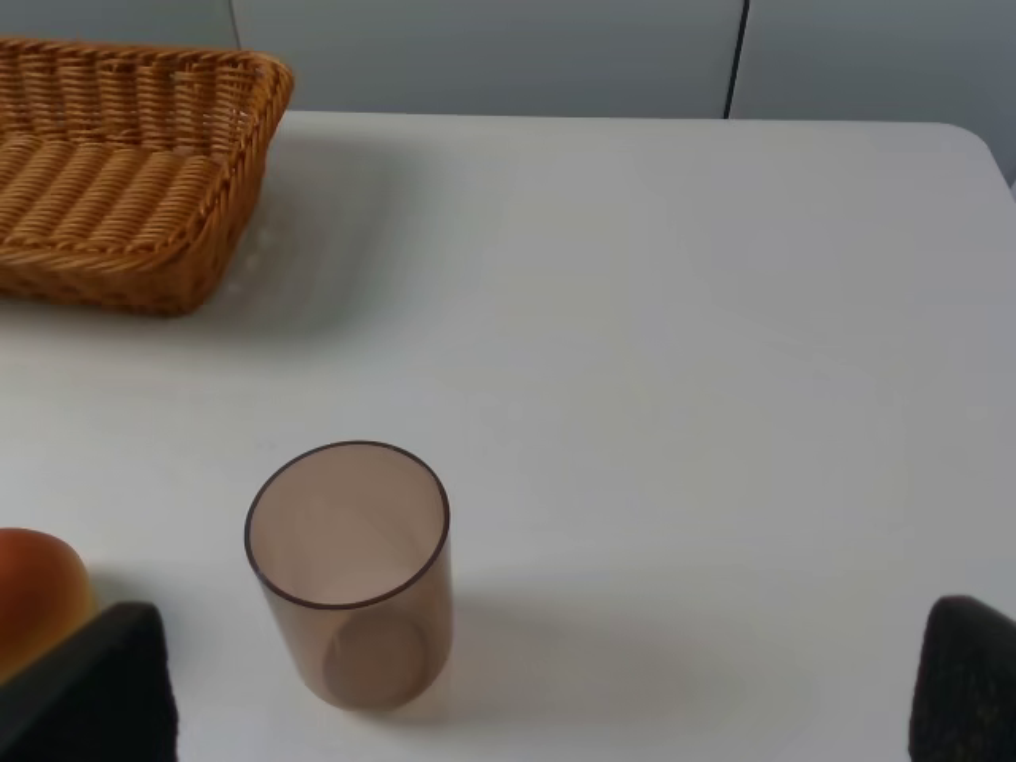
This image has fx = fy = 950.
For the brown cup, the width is 6 cm.
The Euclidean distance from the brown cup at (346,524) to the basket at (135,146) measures 36 cm.
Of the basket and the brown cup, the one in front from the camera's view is the brown cup.
